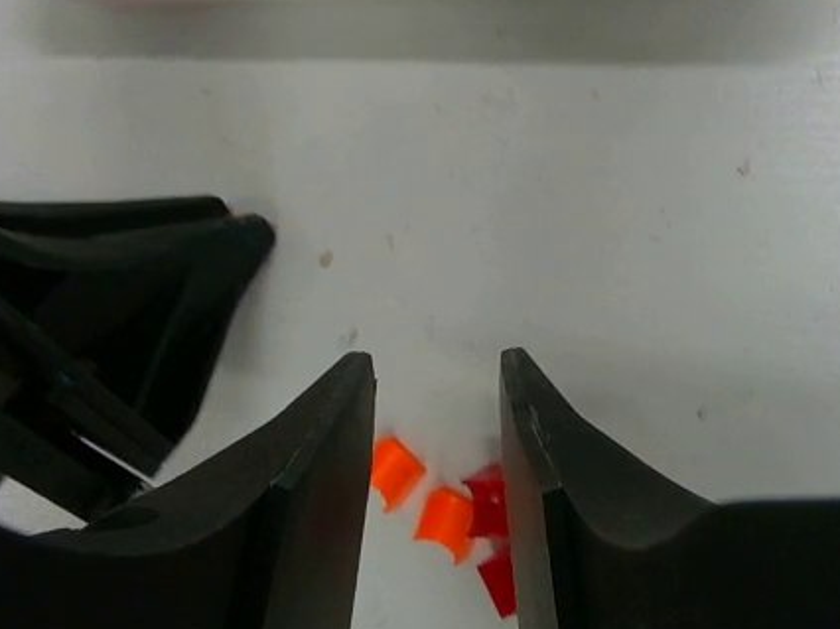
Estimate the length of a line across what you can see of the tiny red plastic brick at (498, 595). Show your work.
True size ≈ 1.8 cm
Endpoints: (493, 554), (502, 618)
Apparent size = sqrt((502 - 493)^2 + (618 - 554)^2) = 65 px
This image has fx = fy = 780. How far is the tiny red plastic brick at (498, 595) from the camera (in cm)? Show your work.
Depth = focal length * true size / apparent size = 780 * 1.8 / 65 = 21.6 cm
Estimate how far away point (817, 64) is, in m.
0.19
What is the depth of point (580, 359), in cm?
21.5
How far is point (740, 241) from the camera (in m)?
0.20
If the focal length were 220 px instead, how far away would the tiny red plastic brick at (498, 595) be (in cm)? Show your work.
Depth = focal length * true size / apparent size = 220 * 1.8 / 65 = 6.1 cm
